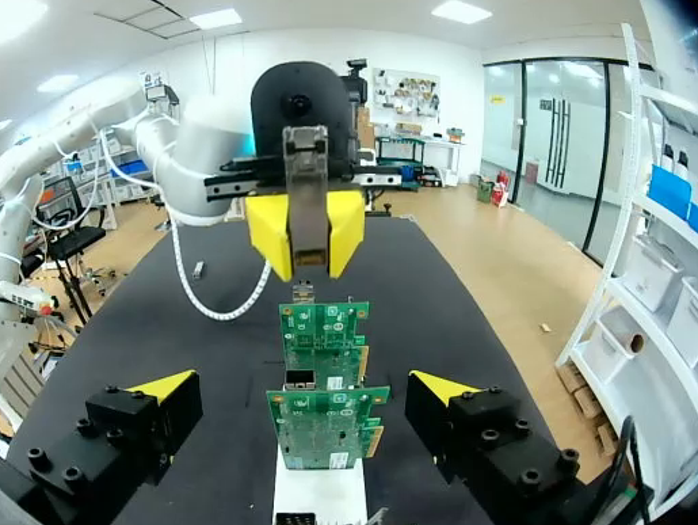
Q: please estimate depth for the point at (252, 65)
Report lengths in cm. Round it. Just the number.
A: 319
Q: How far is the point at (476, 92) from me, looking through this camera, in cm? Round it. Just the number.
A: 372
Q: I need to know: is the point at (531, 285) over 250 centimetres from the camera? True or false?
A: false
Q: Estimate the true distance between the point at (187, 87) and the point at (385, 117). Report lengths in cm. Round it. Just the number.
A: 297
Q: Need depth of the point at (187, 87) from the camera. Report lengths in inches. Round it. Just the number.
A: 124
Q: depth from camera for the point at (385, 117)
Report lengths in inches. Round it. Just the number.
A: 150
